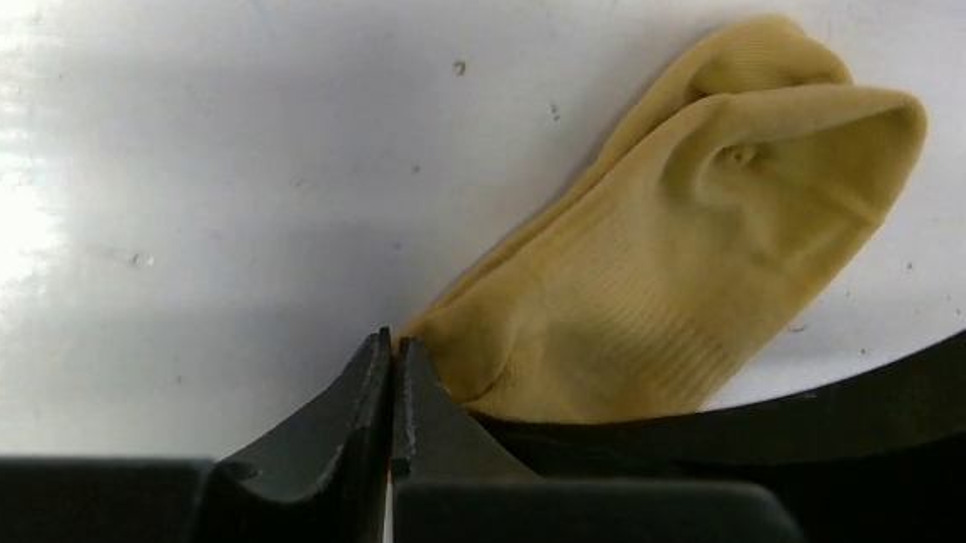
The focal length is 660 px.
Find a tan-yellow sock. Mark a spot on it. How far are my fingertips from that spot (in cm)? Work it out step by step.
Where the fingertips would meet: pixel (395, 350), depth ≈ 14.9 cm
Tan-yellow sock: pixel (640, 291), depth ≈ 16.9 cm
Forward = object depth - fingertip depth = 16.9 - 14.9 = 2.0 cm
Right of the fingertips ≈ 6.2 cm
Down from the fingertips ≈ -1.3 cm
Straight-line distance = √(forward² + right² + down²) = √(2.0² + 6.2² + (-1.3)²) = 6.6 cm
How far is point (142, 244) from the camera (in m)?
0.127
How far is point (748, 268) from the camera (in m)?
0.179
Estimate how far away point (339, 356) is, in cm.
15.0
